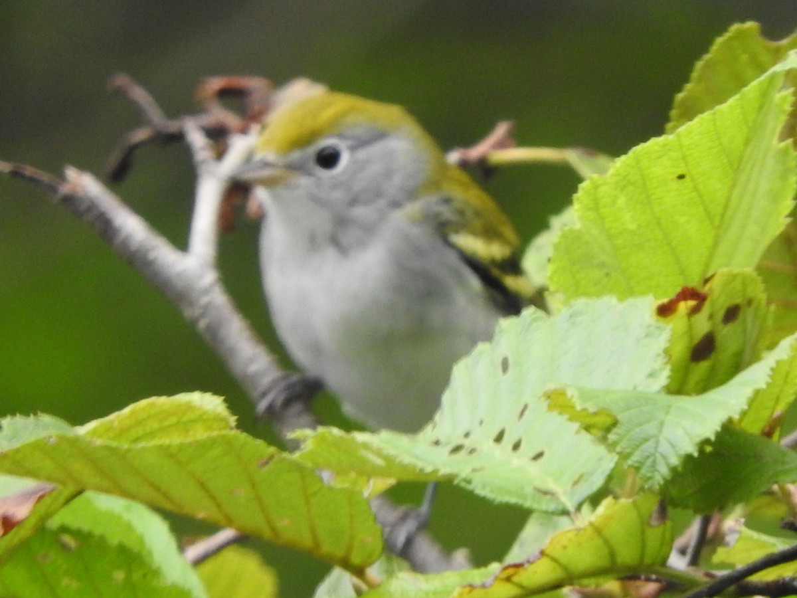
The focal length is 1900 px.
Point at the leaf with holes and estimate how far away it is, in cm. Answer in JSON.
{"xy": [517, 409], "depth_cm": 34.0}
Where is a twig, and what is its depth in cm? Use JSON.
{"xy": [211, 545], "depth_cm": 41.9}
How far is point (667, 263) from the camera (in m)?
0.359
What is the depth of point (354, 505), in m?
0.339
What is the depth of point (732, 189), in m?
0.354
